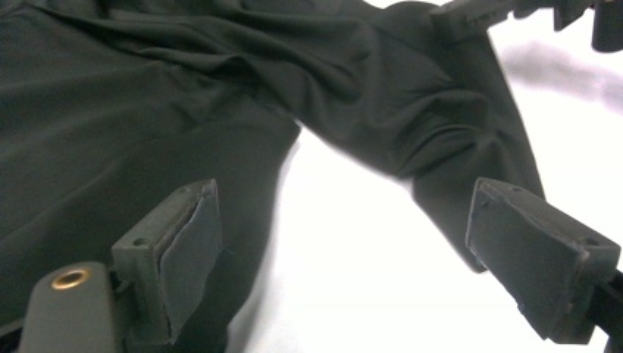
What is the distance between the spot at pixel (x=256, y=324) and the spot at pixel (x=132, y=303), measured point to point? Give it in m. 0.067 m.
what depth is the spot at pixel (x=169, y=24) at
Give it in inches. 7.3 in.
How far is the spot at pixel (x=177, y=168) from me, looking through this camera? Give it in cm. 13.4 cm.
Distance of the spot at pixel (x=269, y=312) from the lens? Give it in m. 0.121 m.
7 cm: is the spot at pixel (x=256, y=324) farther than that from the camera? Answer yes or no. Yes.
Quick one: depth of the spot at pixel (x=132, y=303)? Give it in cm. 6.1 cm.
